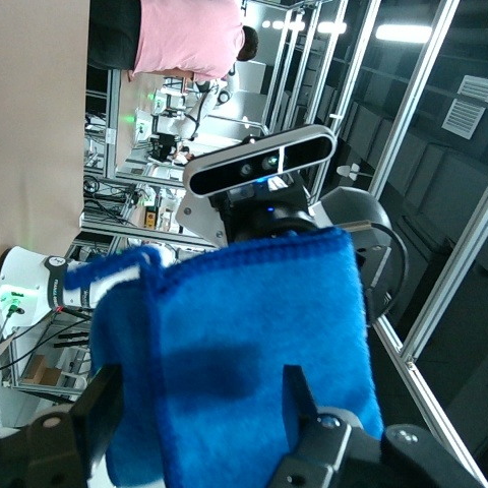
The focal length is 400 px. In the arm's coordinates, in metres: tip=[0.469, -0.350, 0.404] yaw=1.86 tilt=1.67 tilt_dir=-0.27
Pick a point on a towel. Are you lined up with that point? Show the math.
Towel: pixel (244, 356)
Where the gripper would land if it went straight down: (202, 397)
Gap right in the image ≈ 0.015 m
Gap up in the image ≈ -0.012 m (measured parallel to the ground, though from here the point appears above the landing spot)
Image right, in the arm's axes = (cos(yaw), sin(yaw)) = (cos(1.86), sin(1.86)) = (-0.285, 0.958)
Image up, in the arm's axes = (-sin(yaw), cos(yaw)) = (-0.958, -0.285)
Move = gap right × image right + gap up × image up = 0.015 × (-0.285, 0.958) + (-0.012) × (-0.958, -0.285) = (0.007, 0.018) m
Target = tip + move = (0.469, -0.350) + (0.007, 0.018) = (0.476, -0.332) m
Distance to move = √(0.007² + 0.018²) = 0.019 m
Lined up (within 0.02 m)? 0.019 < 0.02, so yes
